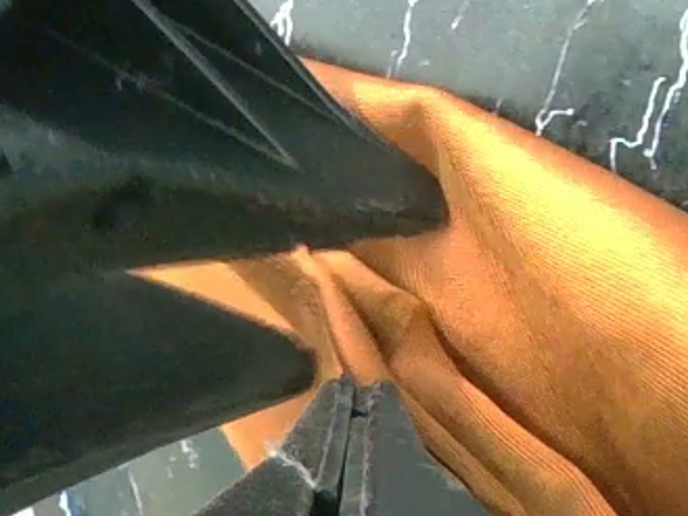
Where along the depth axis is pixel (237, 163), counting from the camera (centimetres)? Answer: 13.7 cm.
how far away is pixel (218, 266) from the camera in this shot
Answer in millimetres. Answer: That's 209 mm.
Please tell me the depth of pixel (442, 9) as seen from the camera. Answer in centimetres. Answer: 17.9 cm or so.
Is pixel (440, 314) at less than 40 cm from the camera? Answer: Yes.
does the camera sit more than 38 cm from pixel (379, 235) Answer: No.
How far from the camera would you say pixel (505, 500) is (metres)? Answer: Approximately 0.140 m.
